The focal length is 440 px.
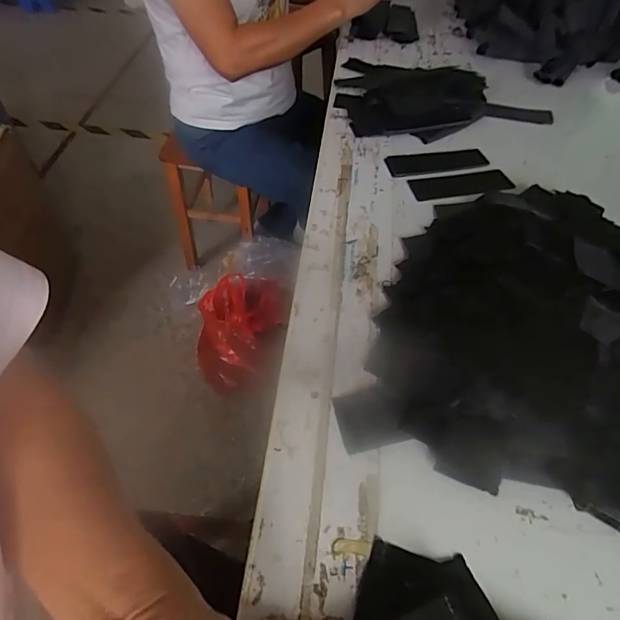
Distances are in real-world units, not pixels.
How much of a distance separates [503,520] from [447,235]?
31.5 centimetres

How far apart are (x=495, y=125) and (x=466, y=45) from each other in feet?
1.074

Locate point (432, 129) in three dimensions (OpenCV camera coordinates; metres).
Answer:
(0.196, -0.288, 0.706)

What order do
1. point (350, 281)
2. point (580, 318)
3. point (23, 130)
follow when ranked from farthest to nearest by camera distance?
point (23, 130), point (350, 281), point (580, 318)

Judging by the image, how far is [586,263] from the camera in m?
0.476

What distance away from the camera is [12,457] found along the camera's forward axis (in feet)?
0.731

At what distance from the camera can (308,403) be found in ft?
1.377

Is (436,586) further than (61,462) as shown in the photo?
Yes

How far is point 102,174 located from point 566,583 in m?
1.977

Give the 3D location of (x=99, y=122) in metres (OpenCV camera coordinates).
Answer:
(-1.036, -0.924, 2.182)

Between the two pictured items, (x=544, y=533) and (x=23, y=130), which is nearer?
(x=544, y=533)

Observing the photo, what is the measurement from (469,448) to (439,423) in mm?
31

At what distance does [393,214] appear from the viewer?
59.1cm

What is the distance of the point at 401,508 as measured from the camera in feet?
1.197

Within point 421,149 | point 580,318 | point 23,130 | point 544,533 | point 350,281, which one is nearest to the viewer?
point 544,533

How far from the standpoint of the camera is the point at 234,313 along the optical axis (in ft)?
3.475

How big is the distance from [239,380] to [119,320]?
0.541m

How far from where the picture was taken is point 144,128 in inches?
81.86

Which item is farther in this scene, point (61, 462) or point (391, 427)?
point (391, 427)

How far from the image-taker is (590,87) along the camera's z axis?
0.875 metres

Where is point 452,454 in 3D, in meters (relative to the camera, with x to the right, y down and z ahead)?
(0.122, 0.124, 0.381)

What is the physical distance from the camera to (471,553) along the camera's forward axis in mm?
345

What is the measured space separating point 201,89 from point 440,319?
2.699 feet
